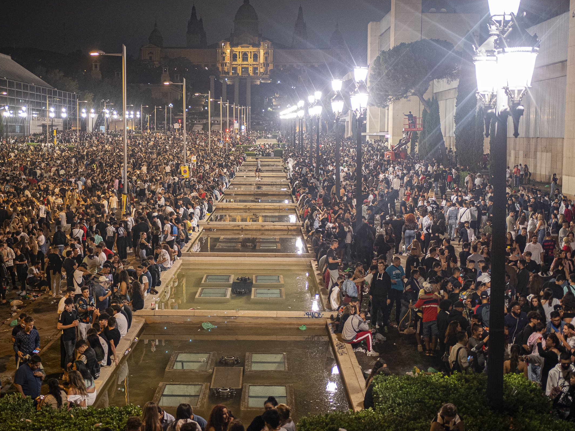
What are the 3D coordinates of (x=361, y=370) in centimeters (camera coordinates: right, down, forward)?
(115, 241, 1052)

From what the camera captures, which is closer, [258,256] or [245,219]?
[258,256]

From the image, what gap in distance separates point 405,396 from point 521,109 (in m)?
3.46

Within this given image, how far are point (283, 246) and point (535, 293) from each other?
11.4 m

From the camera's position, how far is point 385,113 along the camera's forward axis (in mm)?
80082

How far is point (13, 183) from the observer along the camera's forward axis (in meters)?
27.9

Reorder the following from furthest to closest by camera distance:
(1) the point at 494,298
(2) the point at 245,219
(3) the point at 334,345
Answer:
(2) the point at 245,219, (3) the point at 334,345, (1) the point at 494,298

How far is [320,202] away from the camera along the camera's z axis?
24.0m

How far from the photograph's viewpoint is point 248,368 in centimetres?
1096

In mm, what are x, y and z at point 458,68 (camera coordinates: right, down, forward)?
(14992, -12913, 59247)

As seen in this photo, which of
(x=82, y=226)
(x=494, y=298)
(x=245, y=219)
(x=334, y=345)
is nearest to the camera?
(x=494, y=298)

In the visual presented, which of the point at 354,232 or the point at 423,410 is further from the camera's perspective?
the point at 354,232

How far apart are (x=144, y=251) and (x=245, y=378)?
7.60 meters

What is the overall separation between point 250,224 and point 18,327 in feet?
51.9

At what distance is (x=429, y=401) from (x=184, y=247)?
43.7ft

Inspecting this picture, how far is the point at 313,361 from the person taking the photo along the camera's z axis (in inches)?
447

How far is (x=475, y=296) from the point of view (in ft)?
35.9

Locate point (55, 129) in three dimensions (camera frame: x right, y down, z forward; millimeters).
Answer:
(-26796, -9898, 76462)

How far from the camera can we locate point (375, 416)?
24.5 feet

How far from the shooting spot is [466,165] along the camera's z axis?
34820 millimetres

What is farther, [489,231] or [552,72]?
[552,72]

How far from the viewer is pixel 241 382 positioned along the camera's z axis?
10.3 meters

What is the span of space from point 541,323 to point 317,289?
7670 mm
